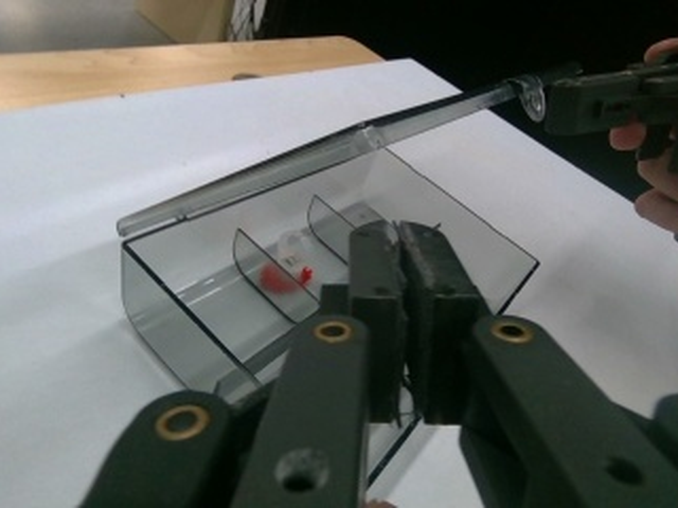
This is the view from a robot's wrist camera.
Say the depth of the point at (422, 43). No need to be exact. around 1072 mm
Given 2800 mm, is the point at (291, 26) nearer the camera than that? (yes/no) yes
What's the camera's distance to the point at (126, 327)? No need to be exact. around 200 mm
In this picture, how far from the camera is the point at (666, 172)? No need to be exact. around 251 mm
Does the gap between the lens and the point at (265, 58) exceed 300 mm? (yes/no) yes
